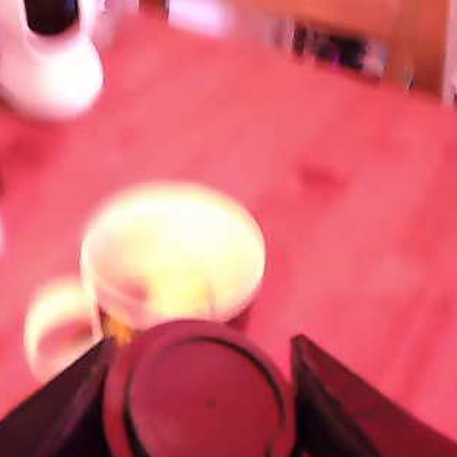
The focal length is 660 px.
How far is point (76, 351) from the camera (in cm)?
30.6
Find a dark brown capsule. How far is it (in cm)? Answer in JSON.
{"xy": [199, 416], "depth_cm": 10.3}
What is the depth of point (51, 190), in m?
0.45
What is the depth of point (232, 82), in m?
0.57
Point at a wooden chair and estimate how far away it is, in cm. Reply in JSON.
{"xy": [422, 2], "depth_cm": 56.5}
